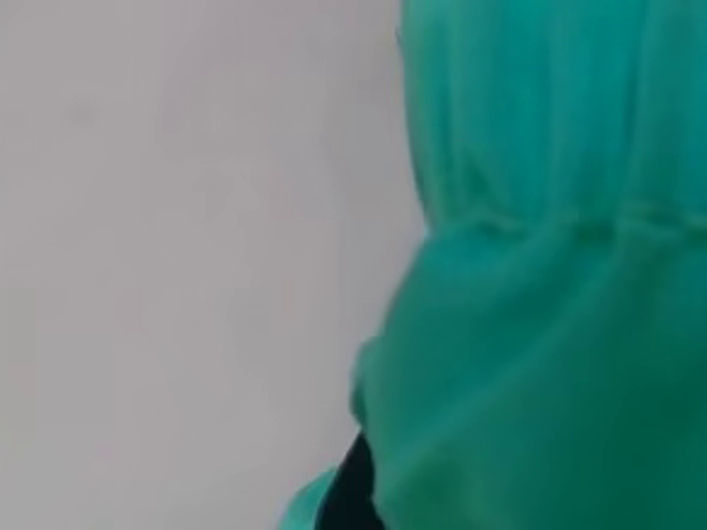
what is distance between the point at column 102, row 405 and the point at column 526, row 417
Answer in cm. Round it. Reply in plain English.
The Euclidean distance from the point at column 102, row 405 to the point at column 526, row 417 measures 21 cm.
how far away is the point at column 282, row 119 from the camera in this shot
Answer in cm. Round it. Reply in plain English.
Measured from the camera, the point at column 282, row 119 is 30 cm away.
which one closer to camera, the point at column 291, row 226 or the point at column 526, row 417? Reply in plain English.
The point at column 291, row 226 and the point at column 526, row 417 differ in depth, and the closer of them is the point at column 526, row 417.
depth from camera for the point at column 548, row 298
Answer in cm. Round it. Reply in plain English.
The point at column 548, row 298 lies at roughly 7 cm from the camera.
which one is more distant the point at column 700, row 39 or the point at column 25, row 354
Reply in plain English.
Measured from the camera, the farther of the point at column 700, row 39 and the point at column 25, row 354 is the point at column 25, row 354.
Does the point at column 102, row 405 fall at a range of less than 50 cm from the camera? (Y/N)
Y
